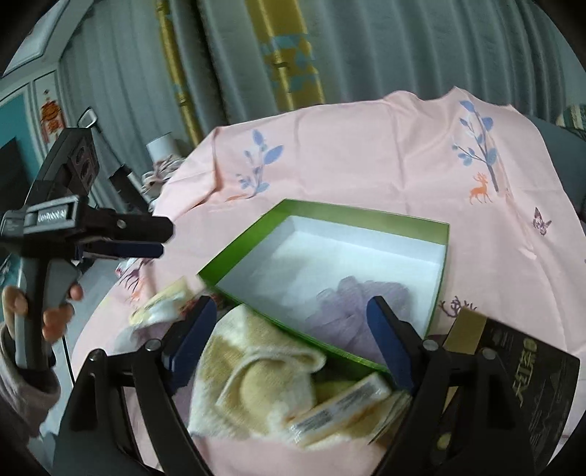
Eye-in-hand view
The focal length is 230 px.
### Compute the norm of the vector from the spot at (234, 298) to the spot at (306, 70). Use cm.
around 94.7 centimeters

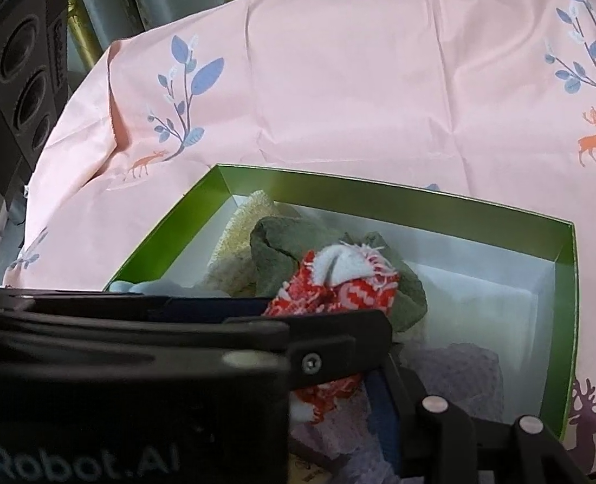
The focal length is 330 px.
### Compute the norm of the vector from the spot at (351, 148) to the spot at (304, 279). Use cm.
around 29.6 centimeters

